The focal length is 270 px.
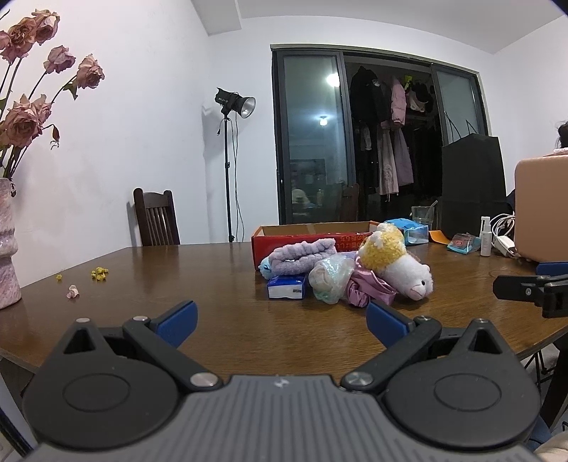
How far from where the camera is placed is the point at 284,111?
85.30 inches

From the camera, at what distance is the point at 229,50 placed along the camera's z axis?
6.554 feet

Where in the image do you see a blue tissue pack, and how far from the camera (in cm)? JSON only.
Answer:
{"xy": [287, 286], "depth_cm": 38.5}

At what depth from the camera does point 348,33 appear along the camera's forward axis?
197.1cm

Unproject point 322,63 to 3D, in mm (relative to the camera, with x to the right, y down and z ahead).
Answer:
(372, -1642, 2115)

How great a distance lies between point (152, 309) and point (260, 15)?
279.2cm

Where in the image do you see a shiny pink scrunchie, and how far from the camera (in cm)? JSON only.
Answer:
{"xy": [367, 289], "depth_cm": 33.2}

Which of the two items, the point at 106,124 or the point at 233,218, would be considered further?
the point at 233,218

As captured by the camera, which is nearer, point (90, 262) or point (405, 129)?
point (90, 262)

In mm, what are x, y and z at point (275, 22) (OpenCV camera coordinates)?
(-73, -2090, 1962)

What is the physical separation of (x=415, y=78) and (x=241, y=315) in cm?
349.5

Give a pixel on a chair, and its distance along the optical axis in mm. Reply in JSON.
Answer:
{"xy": [155, 221], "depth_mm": 1156}

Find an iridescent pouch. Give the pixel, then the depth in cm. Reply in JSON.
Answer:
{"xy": [329, 277], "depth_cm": 35.0}

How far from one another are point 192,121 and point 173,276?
1620 millimetres

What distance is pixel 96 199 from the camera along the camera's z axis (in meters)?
0.75

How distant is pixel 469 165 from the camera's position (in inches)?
24.71

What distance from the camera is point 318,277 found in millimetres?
357

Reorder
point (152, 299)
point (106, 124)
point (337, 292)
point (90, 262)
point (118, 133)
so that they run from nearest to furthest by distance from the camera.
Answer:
point (337, 292) < point (152, 299) < point (90, 262) < point (106, 124) < point (118, 133)

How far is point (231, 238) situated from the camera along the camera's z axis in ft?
6.79

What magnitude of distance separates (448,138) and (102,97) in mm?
2805

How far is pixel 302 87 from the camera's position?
7.105ft

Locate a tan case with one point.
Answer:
[541,209]

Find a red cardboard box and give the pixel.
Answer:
(284, 238)
